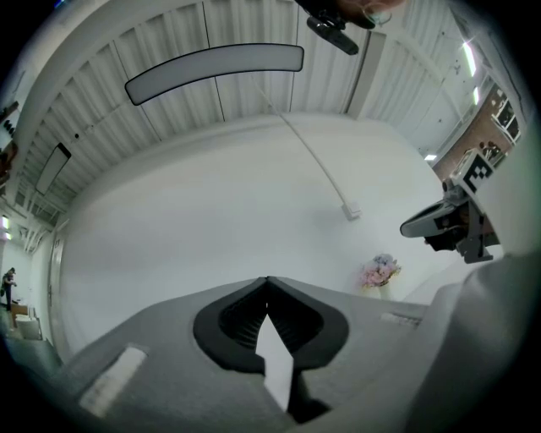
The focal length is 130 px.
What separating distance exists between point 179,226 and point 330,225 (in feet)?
2.628

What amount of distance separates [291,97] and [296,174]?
1041 mm

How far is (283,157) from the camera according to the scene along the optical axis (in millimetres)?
839

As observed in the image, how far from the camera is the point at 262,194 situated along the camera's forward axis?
27.60 inches

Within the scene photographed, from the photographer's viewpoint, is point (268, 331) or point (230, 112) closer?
point (268, 331)

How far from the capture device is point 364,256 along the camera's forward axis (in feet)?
1.763

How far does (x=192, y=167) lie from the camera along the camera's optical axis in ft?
2.676

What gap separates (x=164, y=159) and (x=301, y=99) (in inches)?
59.52

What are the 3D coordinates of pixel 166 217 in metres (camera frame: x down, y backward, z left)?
(0.018, -0.637, 0.616)

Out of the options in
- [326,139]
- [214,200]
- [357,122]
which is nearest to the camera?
[214,200]

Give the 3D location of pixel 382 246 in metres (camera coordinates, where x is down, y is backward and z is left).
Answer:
(0.174, -0.555, -0.615)

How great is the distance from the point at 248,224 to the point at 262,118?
1149 mm

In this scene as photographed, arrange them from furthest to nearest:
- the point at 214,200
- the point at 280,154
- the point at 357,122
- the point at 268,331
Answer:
the point at 357,122 > the point at 280,154 > the point at 214,200 > the point at 268,331

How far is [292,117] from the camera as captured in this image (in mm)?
1139

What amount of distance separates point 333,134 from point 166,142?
1704mm

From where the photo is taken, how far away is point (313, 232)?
0.601 metres

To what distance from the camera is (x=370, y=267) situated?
0.435 metres

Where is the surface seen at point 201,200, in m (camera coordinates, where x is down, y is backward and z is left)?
(-0.085, -0.688, 0.397)

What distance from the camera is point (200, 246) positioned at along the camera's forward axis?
568 mm

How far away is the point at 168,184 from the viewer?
75.2 cm

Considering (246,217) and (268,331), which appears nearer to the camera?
(268,331)

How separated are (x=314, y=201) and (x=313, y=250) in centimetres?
26.9

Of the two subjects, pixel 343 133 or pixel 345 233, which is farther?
pixel 343 133
